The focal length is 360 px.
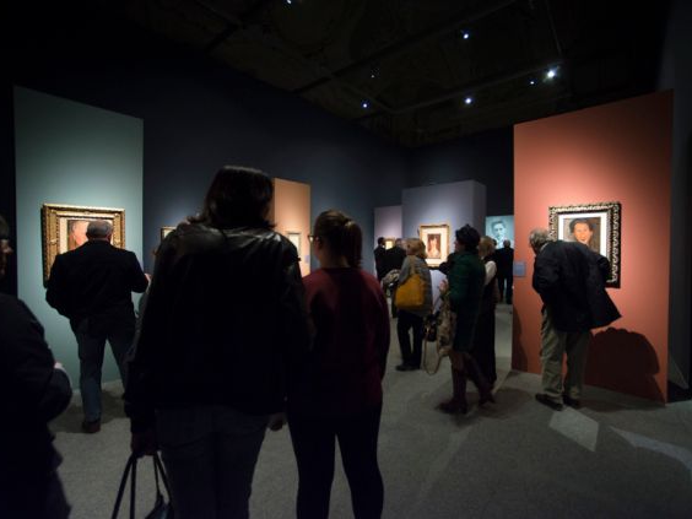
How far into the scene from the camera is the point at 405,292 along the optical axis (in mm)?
4519

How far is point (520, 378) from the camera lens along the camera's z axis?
4.82 m

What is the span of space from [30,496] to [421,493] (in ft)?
7.55

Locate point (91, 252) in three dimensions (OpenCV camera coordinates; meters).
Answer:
(-2.46, -0.07, 3.54)

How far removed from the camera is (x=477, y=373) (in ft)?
12.7

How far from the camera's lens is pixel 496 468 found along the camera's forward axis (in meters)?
2.86

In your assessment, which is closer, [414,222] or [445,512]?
[445,512]

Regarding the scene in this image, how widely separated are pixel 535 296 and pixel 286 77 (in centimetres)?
725

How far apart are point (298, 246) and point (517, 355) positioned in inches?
204

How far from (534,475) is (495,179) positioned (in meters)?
10.1

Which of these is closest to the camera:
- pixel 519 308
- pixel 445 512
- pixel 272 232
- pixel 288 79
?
pixel 272 232

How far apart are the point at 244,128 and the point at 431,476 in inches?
303

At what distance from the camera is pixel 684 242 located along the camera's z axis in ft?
15.2

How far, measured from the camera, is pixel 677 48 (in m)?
4.86

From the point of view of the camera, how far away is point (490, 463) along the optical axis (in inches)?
115

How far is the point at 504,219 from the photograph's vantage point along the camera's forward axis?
11102mm

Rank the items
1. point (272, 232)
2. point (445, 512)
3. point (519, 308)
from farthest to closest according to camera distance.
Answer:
point (519, 308), point (445, 512), point (272, 232)

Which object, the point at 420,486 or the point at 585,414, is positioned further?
the point at 585,414

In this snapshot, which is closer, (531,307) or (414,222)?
(531,307)

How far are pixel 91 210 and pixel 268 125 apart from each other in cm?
497

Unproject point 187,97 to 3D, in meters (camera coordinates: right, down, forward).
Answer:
(-3.07, -3.15, 7.03)

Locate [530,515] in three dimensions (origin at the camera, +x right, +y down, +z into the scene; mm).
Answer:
(1237, 1709, 2338)

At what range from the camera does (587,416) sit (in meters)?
3.68
